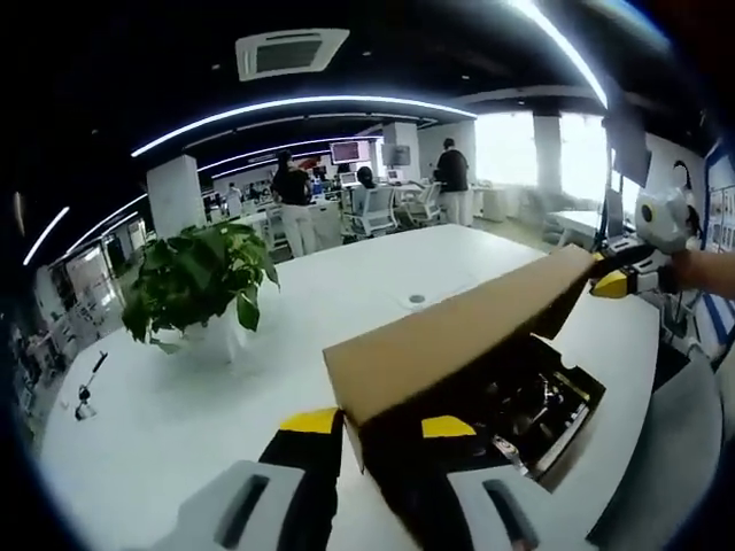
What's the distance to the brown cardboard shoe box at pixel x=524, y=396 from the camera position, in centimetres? 24.4 centimetres.
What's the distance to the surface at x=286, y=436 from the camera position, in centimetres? 7.6 centimetres.
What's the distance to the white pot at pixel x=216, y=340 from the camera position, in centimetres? 40.1 centimetres.
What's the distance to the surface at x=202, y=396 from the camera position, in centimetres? 35.5 centimetres.
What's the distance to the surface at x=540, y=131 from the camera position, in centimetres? 289.9 centimetres.
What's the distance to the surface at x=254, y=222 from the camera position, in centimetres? 269.1 centimetres.
